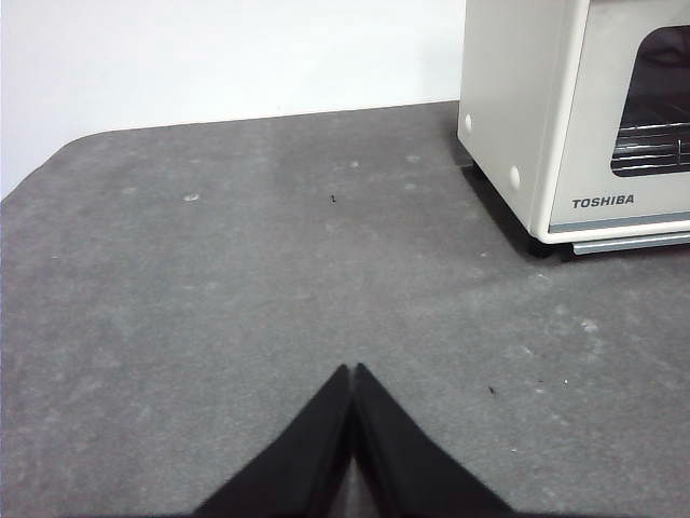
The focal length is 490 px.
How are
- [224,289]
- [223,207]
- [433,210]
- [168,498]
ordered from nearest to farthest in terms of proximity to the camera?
[168,498] < [224,289] < [433,210] < [223,207]

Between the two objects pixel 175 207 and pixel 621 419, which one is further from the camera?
pixel 175 207

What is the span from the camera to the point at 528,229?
34.3 centimetres

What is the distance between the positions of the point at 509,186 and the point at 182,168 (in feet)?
1.22

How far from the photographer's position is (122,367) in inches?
11.79

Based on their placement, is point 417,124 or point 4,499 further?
point 417,124

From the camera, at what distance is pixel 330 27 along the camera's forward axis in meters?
0.65

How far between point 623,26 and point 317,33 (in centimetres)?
46.8

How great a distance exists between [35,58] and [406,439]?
0.75 metres

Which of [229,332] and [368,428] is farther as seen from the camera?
[229,332]

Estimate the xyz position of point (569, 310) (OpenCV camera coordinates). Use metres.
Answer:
(0.139, 0.033, 0.316)

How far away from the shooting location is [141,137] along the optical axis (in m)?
0.67

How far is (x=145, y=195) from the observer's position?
50.7 centimetres

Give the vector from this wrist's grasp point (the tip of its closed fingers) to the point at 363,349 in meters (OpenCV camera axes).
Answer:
(0.005, 0.025, 0.176)

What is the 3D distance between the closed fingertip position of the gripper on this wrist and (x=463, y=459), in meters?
0.14

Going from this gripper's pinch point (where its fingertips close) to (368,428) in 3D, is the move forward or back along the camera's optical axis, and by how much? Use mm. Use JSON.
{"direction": "back", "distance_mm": 35}

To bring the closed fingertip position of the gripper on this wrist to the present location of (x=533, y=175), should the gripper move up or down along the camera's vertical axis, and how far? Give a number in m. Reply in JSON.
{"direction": "up", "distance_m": 0.086}

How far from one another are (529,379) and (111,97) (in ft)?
2.13

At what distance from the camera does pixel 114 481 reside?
0.23 metres

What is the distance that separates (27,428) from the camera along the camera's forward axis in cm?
26.5

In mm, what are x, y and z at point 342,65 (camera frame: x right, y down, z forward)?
(-15, -267, 676)

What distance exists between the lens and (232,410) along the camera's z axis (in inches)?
10.50

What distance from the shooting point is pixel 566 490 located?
21.7 cm

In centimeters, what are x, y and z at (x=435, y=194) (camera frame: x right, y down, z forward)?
(7.8, -6.2, 46.7)

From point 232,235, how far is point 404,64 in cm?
40.1

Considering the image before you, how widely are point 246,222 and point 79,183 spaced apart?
233 mm

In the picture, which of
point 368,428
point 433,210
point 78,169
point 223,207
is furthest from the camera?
point 78,169
